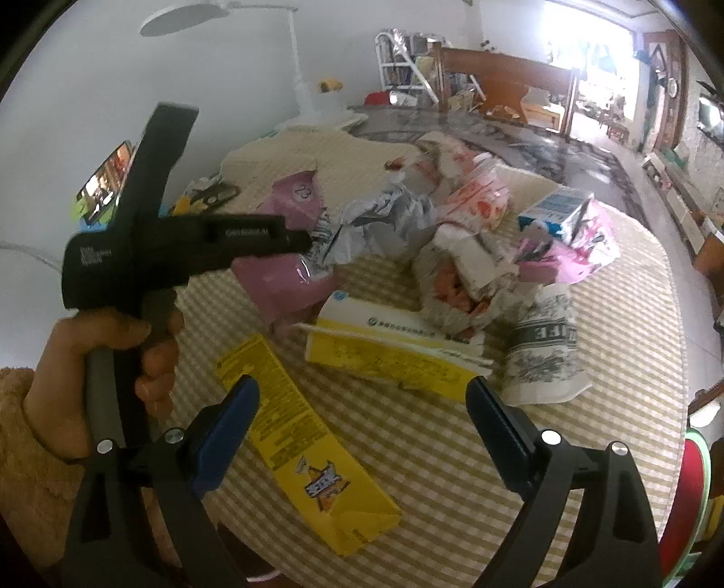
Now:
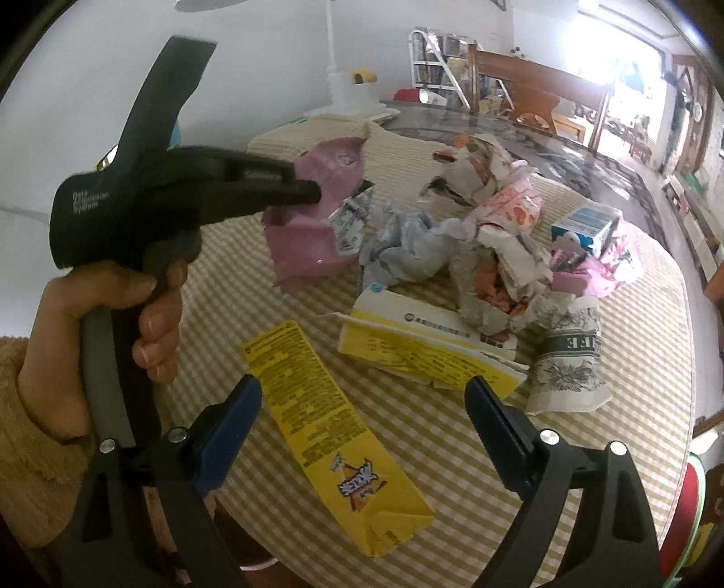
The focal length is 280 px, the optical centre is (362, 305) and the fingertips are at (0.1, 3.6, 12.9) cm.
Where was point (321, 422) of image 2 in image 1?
[286, 428]
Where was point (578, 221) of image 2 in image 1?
[546, 208]
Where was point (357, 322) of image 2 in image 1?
[322, 331]
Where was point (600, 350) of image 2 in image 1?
[576, 337]
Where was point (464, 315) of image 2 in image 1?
[425, 316]
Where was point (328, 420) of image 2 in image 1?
[291, 426]
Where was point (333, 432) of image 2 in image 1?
[297, 437]
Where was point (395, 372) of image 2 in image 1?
[362, 375]
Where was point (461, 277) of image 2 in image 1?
[422, 277]
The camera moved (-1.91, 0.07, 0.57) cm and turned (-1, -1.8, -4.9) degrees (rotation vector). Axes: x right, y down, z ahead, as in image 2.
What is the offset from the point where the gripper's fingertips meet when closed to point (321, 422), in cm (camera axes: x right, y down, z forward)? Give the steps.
Match in image 1: (286, 428)
Lens distortion: too large to triangulate
Depth ≈ 11.7 cm
Right of the camera ≈ -1.8 cm
Down from the camera ≈ 5.3 cm
From the fingertips = (right, down, depth) − fingertips = (-1.8, 5.3, 11.7) − (0.1, 3.6, 12.9) = (-1.9, 1.7, -1.2) cm
Would closing now pinch that exact spot? maybe
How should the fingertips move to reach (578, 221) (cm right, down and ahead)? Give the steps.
Match in image 1: (546, 208)
Lens distortion: too large to triangulate
Depth ≈ 20.7 cm
Right of the camera ≈ 21.5 cm
Down from the camera ≈ -8.4 cm
From the fingertips = (right, down, depth) − fingertips = (21.5, -8.4, 20.7) − (0.1, 3.6, 12.9) = (21.4, -12.0, 7.8) cm
Would closing now pinch that exact spot? no
